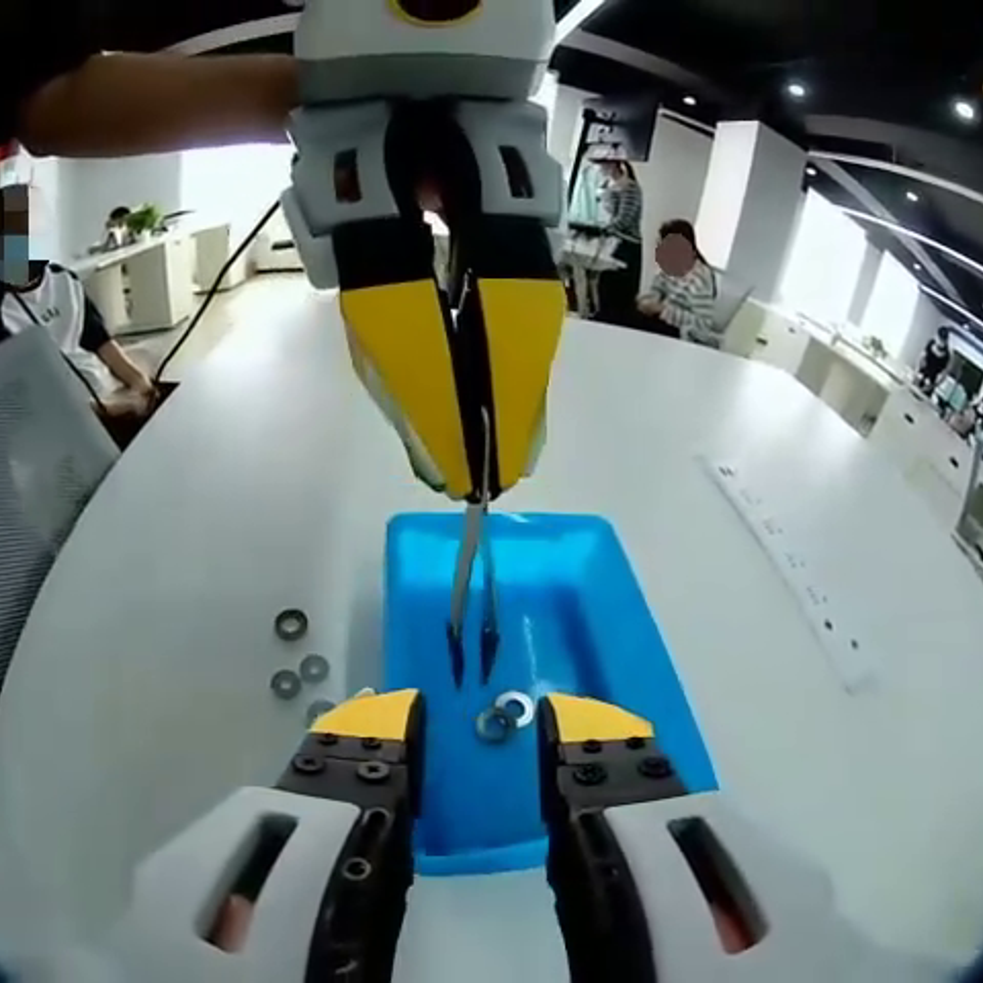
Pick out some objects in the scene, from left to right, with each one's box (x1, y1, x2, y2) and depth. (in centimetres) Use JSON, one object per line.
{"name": "white desk", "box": [70, 229, 197, 336], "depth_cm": 215.6}
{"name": "white desk", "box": [190, 223, 252, 295], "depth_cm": 286.5}
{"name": "metal washer", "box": [270, 670, 303, 700], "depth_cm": 18.5}
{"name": "metal washer", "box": [274, 608, 309, 641], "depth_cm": 21.3}
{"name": "metal washer", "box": [299, 653, 330, 684], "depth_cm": 19.6}
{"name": "blue plastic tray", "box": [383, 514, 717, 874], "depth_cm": 24.0}
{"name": "metal washer", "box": [475, 704, 514, 743], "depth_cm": 18.6}
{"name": "metal washer", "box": [494, 690, 537, 729], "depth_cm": 19.5}
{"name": "white power strip", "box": [700, 457, 874, 694], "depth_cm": 28.4}
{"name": "gray mesh chair", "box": [715, 272, 754, 336], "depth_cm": 183.6}
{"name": "white desk", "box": [752, 305, 905, 434], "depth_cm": 226.2}

